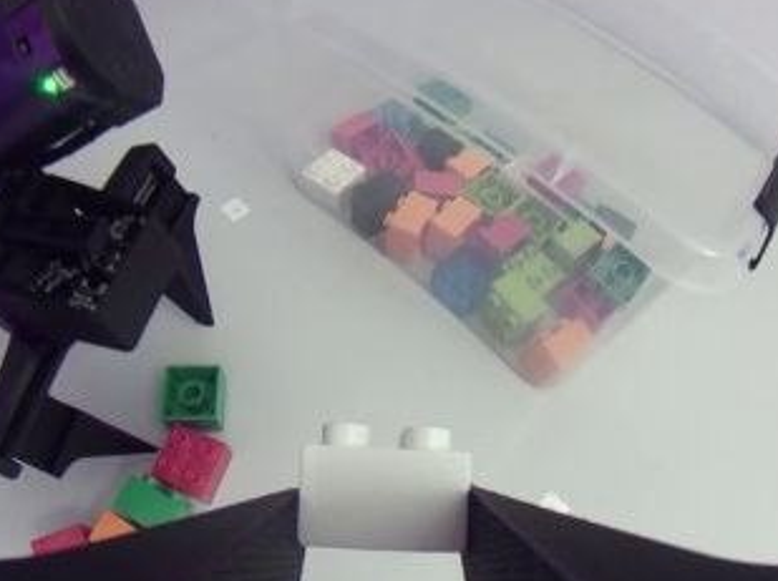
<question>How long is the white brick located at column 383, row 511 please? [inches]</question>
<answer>1.2 inches</answer>
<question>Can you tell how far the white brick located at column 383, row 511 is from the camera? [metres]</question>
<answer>0.100 metres</answer>
